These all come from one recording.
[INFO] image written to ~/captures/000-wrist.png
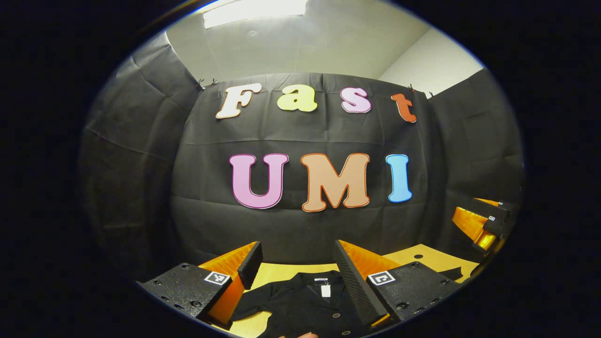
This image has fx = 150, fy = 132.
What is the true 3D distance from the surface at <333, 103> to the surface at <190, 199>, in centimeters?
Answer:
98.5cm
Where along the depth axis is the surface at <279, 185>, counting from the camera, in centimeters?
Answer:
64.4cm
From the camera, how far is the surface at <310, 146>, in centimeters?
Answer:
67.4cm
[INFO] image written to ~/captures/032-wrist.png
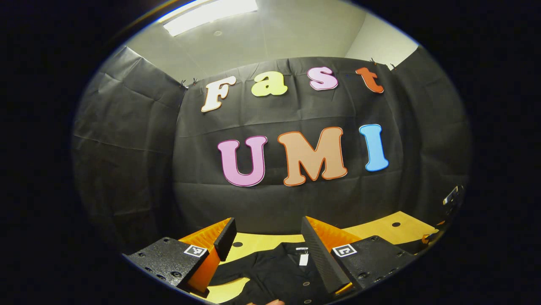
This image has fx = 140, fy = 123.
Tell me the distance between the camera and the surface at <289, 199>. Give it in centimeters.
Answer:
61.1cm
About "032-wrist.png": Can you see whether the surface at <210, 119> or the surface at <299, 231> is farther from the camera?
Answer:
the surface at <210, 119>
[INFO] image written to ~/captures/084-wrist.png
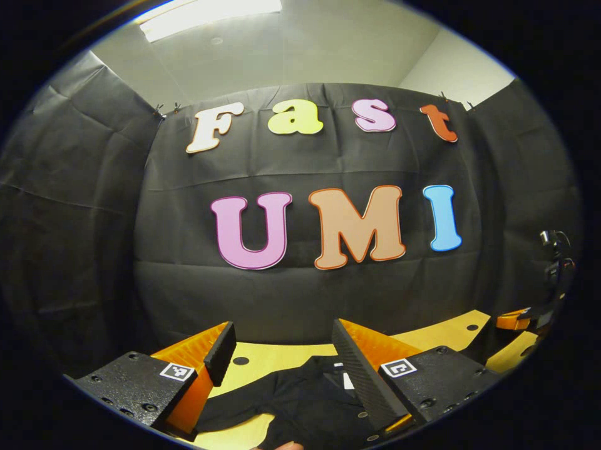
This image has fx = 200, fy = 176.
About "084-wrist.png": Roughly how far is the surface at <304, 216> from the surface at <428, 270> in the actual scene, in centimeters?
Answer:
48.6cm
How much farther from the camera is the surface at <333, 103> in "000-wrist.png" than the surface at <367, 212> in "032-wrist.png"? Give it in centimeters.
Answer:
21.6cm
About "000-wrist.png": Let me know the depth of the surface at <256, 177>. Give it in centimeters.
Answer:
66.2cm
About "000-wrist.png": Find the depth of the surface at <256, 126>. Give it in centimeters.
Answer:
72.0cm
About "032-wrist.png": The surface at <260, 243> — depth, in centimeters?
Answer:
51.8cm
